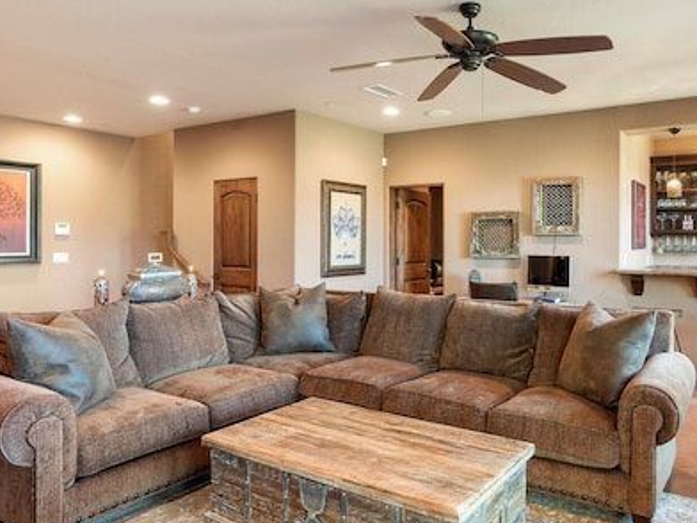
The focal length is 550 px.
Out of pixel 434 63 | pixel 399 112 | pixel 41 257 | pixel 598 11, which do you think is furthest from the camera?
pixel 41 257

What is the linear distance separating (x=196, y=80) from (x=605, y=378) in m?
3.99

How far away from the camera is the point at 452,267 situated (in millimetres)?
6492

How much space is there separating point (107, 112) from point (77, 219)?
1655 mm

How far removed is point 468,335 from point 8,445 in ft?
7.82

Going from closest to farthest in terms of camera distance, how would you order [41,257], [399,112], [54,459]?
[54,459]
[399,112]
[41,257]

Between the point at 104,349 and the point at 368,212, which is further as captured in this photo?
the point at 368,212

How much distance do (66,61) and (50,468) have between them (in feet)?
10.5

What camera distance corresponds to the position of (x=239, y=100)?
5558mm

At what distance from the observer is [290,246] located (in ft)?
19.5

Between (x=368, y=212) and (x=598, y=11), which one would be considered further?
(x=368, y=212)

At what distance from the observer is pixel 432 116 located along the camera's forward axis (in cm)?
596

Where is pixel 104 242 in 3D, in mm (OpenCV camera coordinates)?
(-3022, -240, 7600)

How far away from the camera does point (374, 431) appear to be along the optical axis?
247 centimetres

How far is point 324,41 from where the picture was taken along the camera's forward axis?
381 cm

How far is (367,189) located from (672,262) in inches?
158

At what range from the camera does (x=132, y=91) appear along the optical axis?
5.34m

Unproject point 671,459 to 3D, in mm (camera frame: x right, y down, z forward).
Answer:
(1641, 1013, 2607)

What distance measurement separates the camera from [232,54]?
164 inches

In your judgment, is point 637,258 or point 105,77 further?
point 637,258

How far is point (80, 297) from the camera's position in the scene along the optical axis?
7380 mm

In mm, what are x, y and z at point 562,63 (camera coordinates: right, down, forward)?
(1603, -1484, 3930)

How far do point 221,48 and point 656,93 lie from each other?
370cm
